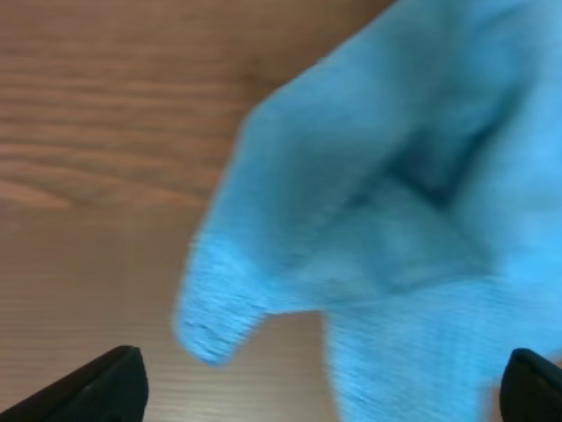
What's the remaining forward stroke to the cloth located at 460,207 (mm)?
124 millimetres
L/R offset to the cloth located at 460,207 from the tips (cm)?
Right 6.9 centimetres
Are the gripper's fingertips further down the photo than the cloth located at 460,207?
Yes
